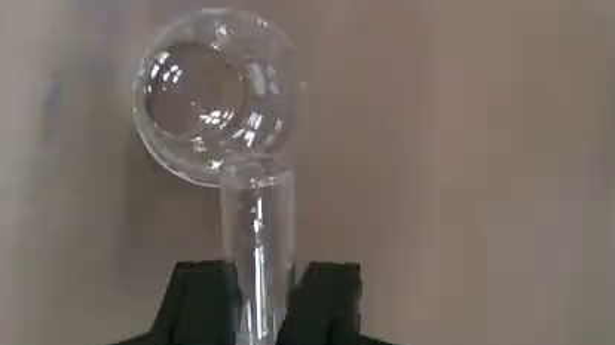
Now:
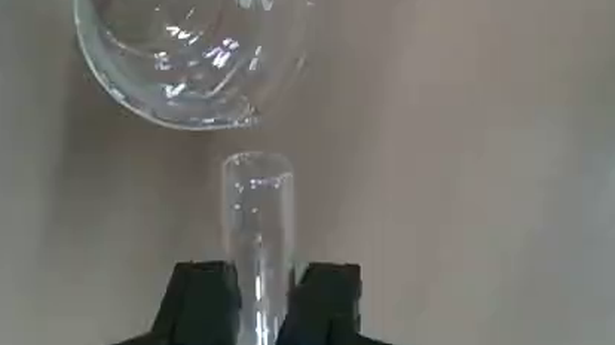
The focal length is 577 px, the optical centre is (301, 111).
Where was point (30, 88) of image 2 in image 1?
[97, 174]
